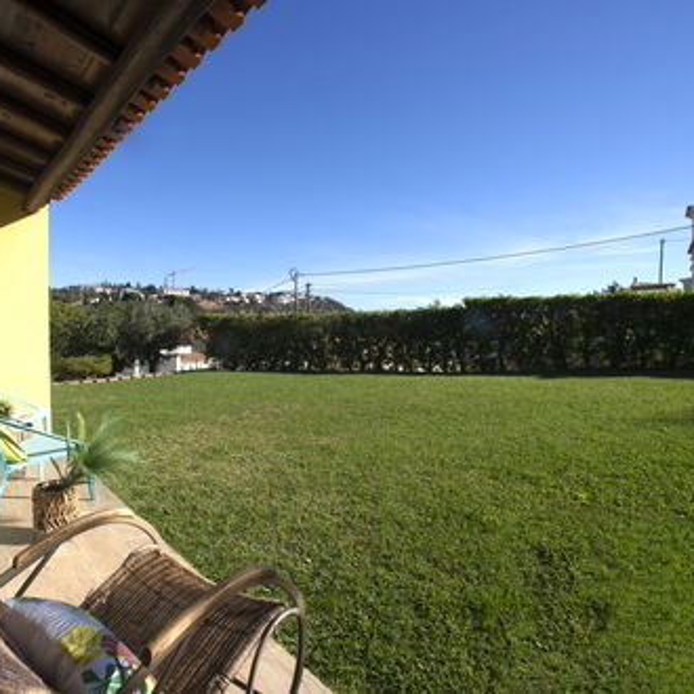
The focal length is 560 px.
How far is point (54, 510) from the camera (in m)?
3.39
